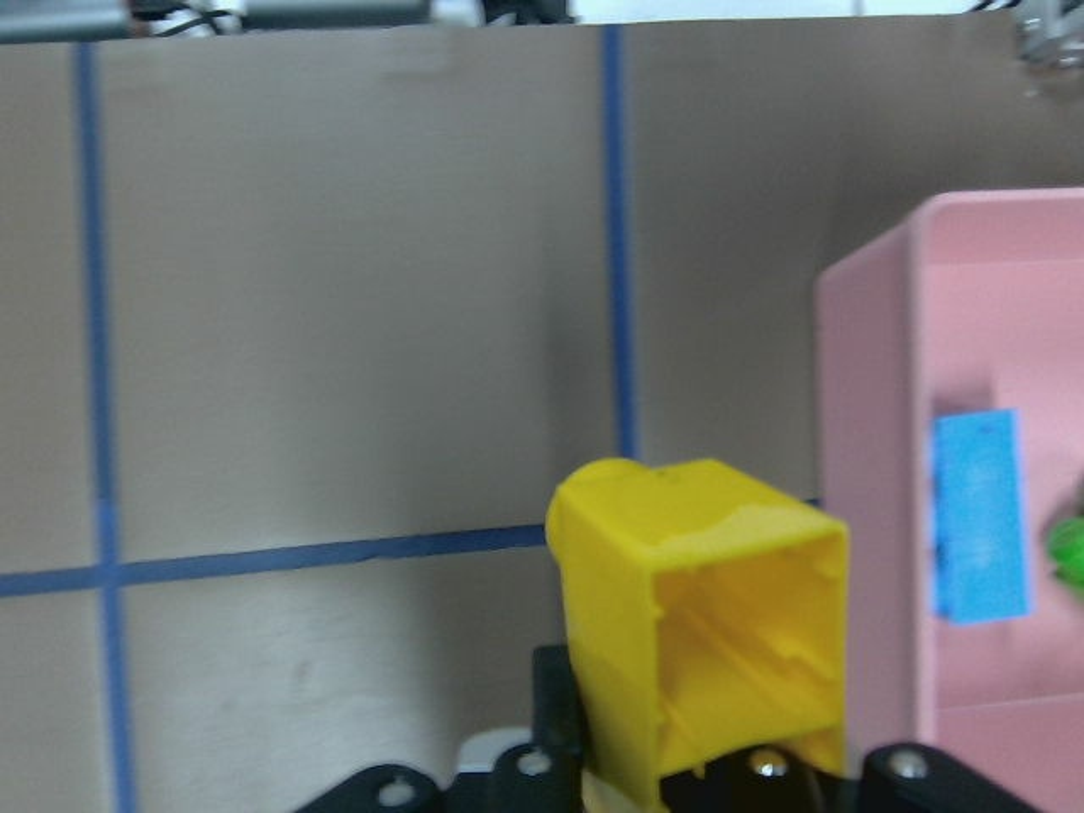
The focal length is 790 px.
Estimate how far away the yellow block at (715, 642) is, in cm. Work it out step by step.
Actual size ~ 4.7 cm
Opposite edges: (684, 465), (735, 750)
Apparent size = sqrt((735 - 684)**2 + (750 - 465)**2) = 290 px
Distance from the camera = focal length * actual size / apparent size = 790 * 4.7 / 290 = 12.8 cm
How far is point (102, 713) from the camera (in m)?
0.361
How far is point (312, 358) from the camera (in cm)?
36.9
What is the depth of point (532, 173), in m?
0.378
